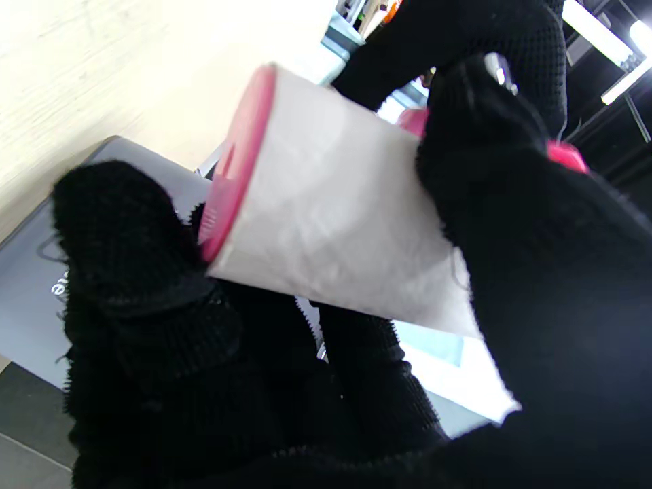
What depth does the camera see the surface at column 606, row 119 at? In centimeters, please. 349.5
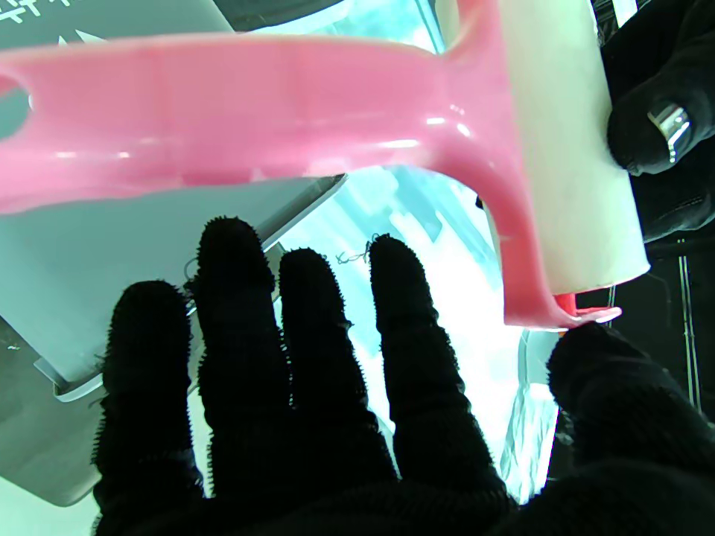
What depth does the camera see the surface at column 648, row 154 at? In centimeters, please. 10.2
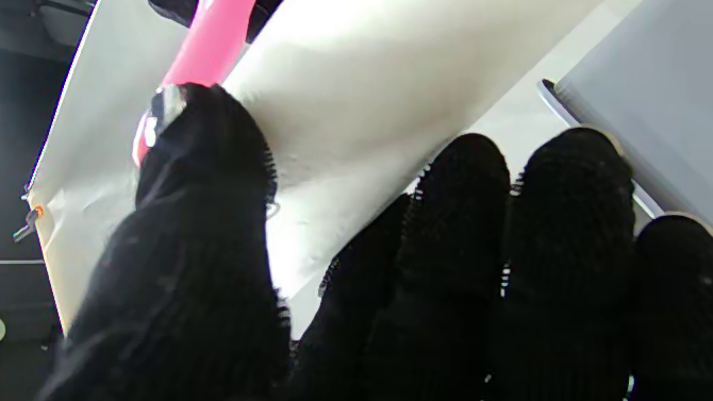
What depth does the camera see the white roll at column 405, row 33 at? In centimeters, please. 9.2
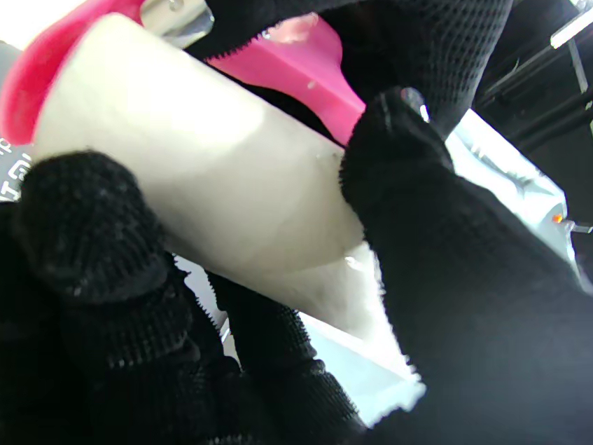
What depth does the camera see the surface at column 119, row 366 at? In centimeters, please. 7.4
